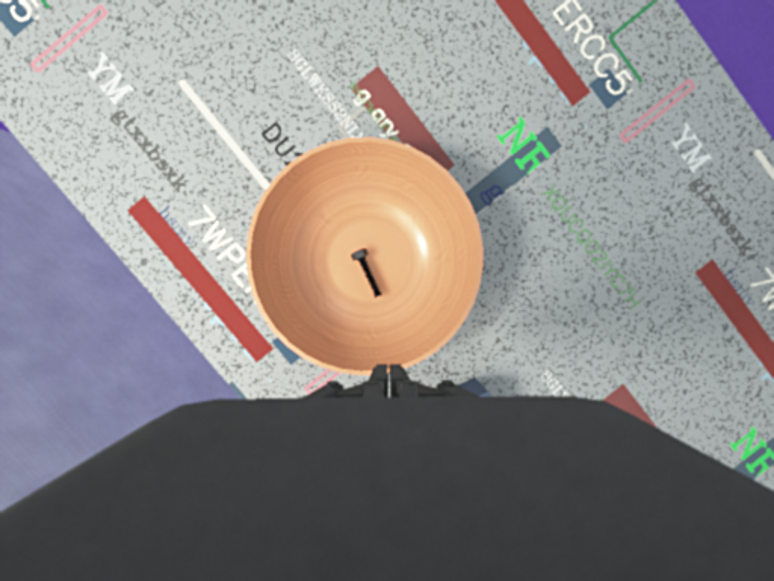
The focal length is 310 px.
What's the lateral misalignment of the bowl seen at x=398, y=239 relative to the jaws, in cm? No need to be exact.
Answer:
It comes to 1 centimeter to the right.
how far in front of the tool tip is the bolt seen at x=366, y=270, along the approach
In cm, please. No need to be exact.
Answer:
About 10 centimeters, forward only.
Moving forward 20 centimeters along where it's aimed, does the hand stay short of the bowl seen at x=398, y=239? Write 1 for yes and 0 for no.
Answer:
0
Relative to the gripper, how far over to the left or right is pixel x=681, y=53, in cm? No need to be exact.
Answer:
Something like 25 centimeters to the right.
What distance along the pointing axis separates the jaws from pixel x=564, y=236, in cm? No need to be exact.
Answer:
That'd be 12 centimeters.
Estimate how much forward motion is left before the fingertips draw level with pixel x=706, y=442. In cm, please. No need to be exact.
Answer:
Looks like 12 centimeters.
